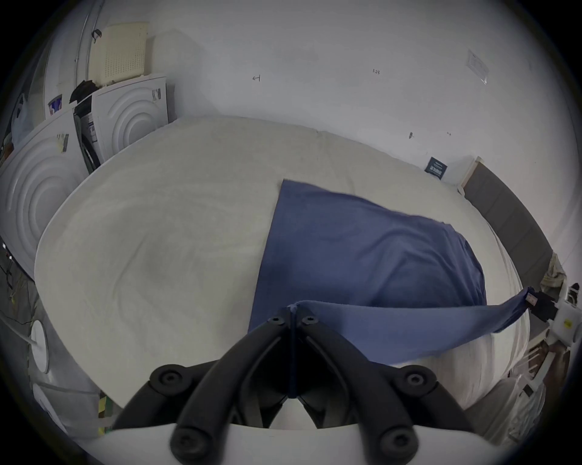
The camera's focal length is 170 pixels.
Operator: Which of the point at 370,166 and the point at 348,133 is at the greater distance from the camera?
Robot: the point at 348,133
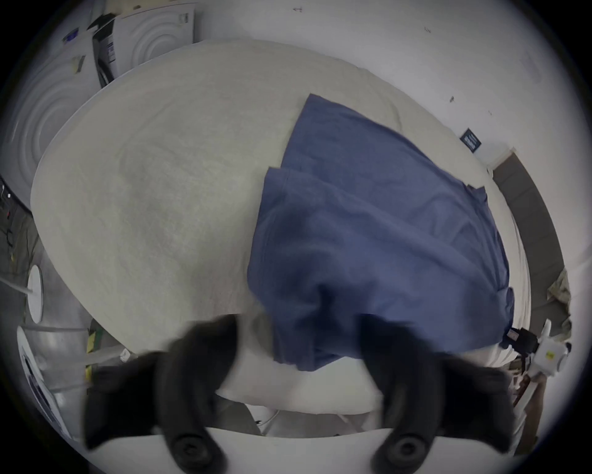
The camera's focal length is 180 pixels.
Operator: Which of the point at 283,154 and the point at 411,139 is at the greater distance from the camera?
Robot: the point at 411,139
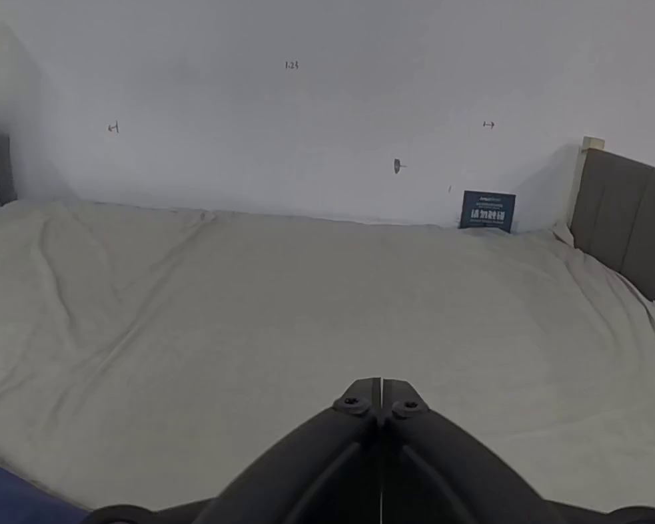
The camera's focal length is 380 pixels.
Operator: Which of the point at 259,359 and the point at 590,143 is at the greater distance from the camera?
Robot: the point at 590,143
